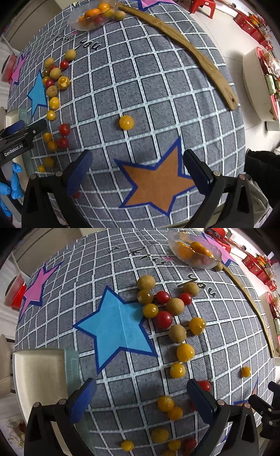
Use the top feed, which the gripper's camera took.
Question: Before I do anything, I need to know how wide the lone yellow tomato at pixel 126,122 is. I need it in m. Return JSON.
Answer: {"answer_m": 0.022}

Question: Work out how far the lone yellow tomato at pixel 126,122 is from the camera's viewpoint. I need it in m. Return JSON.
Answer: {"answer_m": 0.146}

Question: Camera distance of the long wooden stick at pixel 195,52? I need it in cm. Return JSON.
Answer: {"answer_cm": 14.6}

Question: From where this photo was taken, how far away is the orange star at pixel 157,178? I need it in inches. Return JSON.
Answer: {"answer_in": 6.0}

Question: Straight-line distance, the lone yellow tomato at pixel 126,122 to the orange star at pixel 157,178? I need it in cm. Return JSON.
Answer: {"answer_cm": 10.4}

